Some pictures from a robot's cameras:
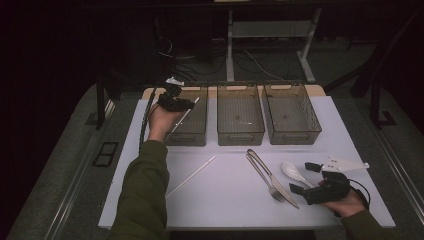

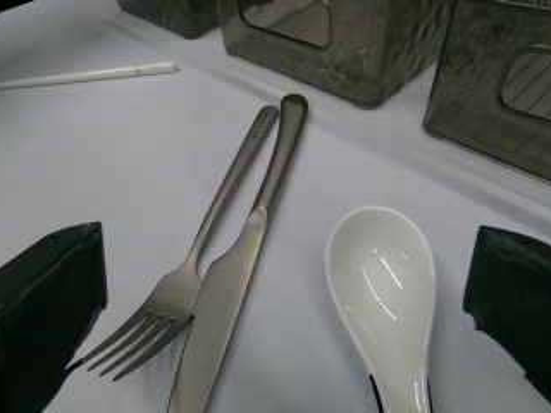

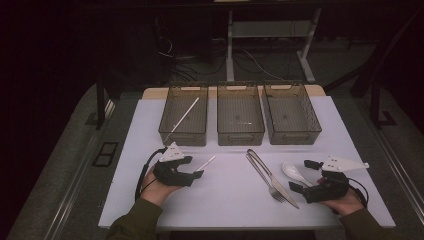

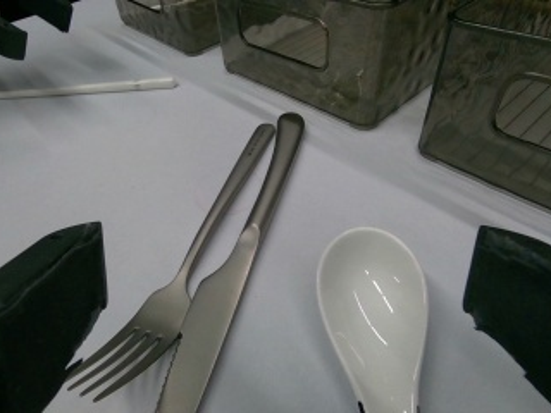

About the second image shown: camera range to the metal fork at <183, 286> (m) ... 0.166
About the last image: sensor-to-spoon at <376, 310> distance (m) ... 0.148
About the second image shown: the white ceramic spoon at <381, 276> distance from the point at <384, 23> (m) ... 0.137
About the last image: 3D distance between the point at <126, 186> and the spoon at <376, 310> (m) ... 0.159
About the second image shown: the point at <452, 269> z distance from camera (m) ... 0.163
